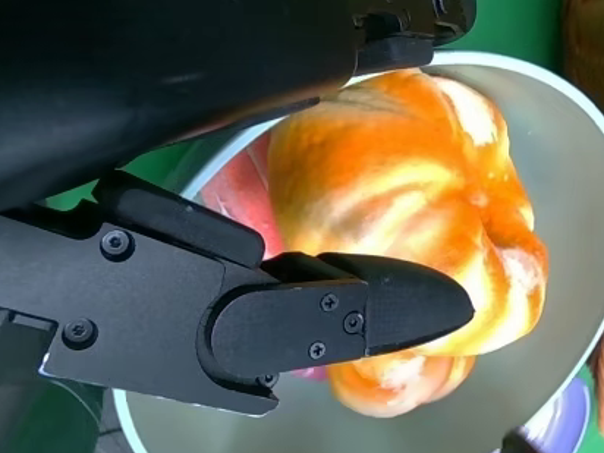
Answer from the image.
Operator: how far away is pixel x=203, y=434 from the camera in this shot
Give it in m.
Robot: roughly 0.24 m
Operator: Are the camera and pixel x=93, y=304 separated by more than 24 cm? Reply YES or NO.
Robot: NO
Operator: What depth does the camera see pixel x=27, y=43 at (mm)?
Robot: roughly 69 mm
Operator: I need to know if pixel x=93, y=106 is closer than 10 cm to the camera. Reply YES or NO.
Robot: YES
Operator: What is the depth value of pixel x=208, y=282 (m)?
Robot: roughly 0.11 m
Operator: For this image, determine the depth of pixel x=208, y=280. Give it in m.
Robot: roughly 0.11 m
